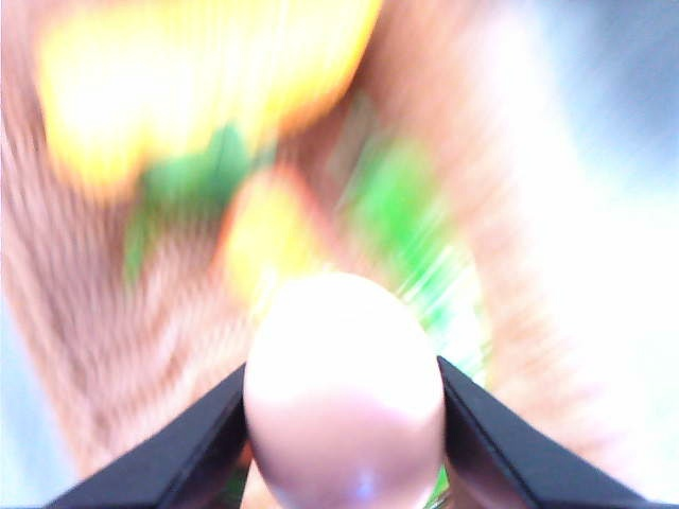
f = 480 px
Q: Say the depth of the egg at pixel (344, 392).
A: Close to 8.6 centimetres.
Q: Say the depth of the spot at (207, 276).
A: Close to 22.9 centimetres.
Q: Say the depth of the spot at (135, 40).
A: Close to 18.9 centimetres.
Q: Say the depth of the spot at (3, 111).
A: Close to 19.4 centimetres.
Q: Say the depth of the spot at (387, 343).
A: Close to 9.3 centimetres.
Q: Say the depth of the spot at (141, 147).
A: Close to 18.6 centimetres.
